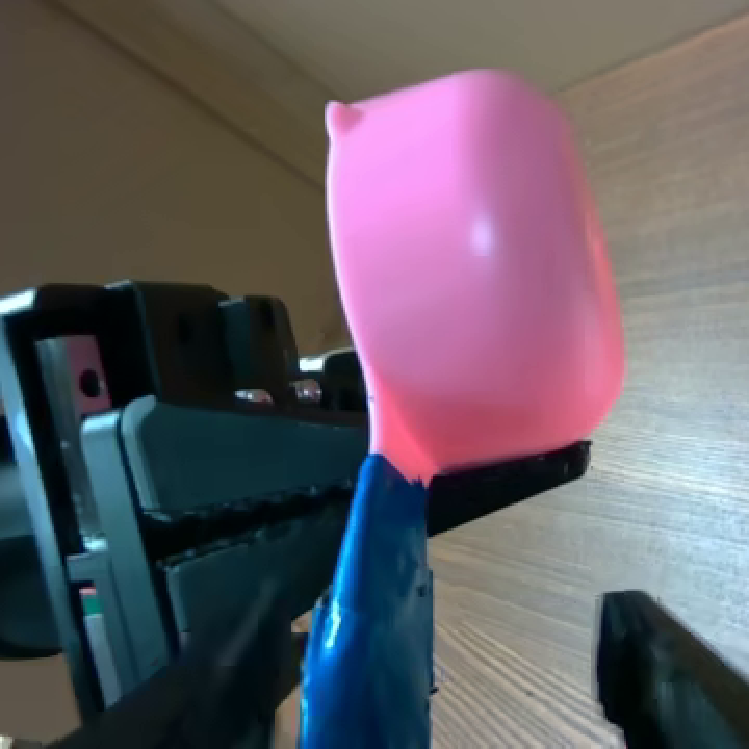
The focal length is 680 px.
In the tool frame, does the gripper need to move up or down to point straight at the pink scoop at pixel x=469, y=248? Up.
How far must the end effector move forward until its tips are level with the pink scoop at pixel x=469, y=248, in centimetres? 2.1 centimetres.
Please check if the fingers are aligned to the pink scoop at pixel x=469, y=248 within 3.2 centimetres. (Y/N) N.
